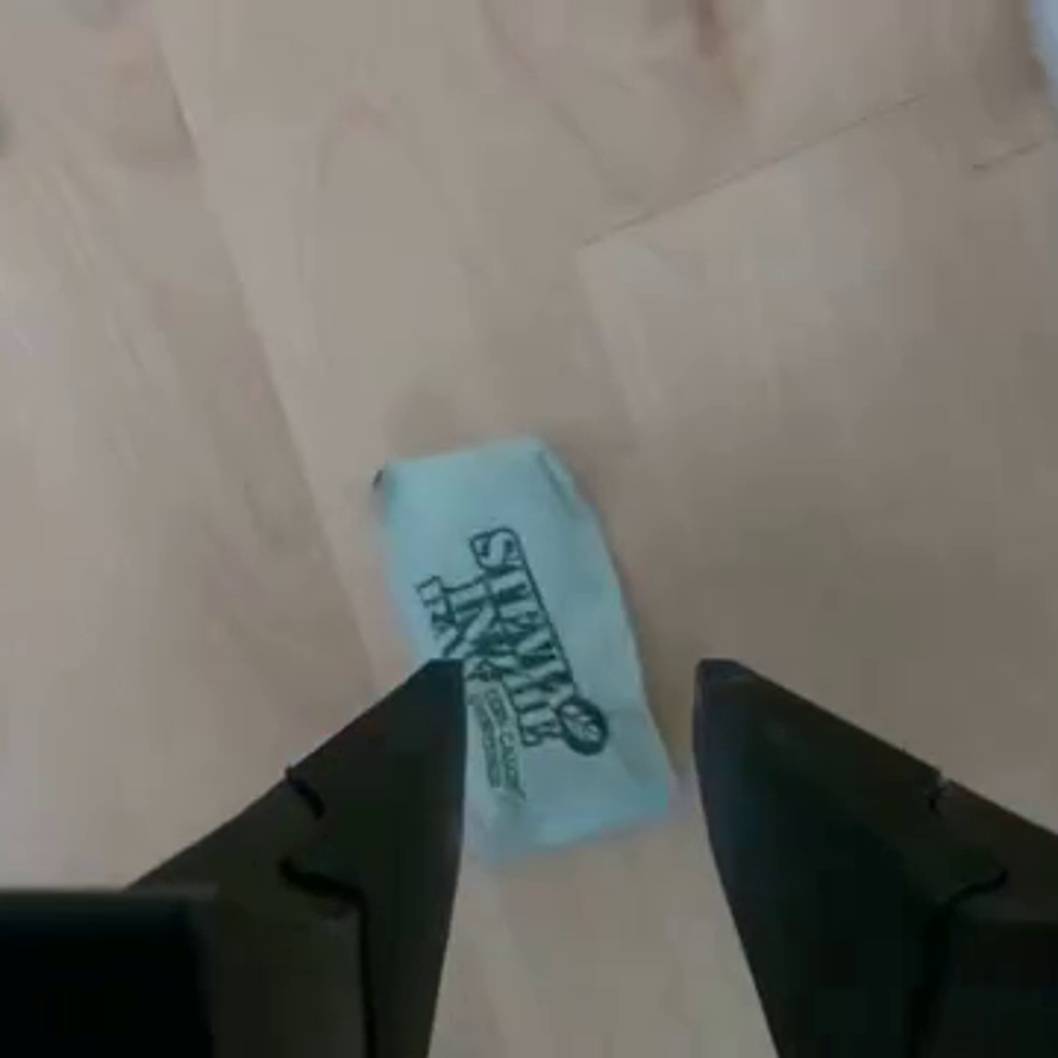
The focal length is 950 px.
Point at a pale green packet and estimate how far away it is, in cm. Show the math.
Pixel: (530, 653)
Edges: (463, 452), (582, 840)
Size in pixels = sqrt((582 - 463)**2 + (840 - 452)**2) = 406 px
Actual size ~ 5.6 cm
Distance = focal length * actual size / size in pixels = 950 * 5.6 / 406 = 13.1 cm
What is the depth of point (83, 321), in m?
0.149
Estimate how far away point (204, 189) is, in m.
0.140
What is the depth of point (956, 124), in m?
0.110
